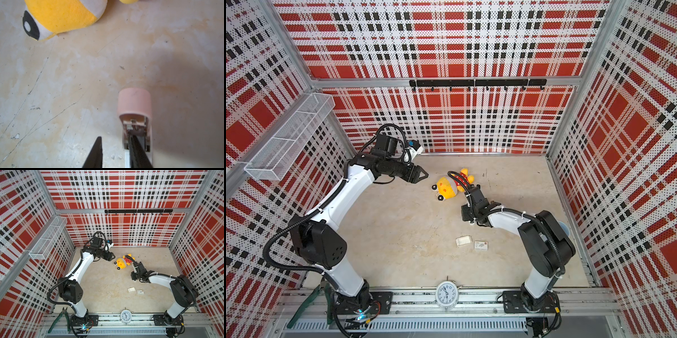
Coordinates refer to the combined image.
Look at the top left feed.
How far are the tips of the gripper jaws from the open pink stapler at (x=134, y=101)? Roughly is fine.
The gap is 5 cm.
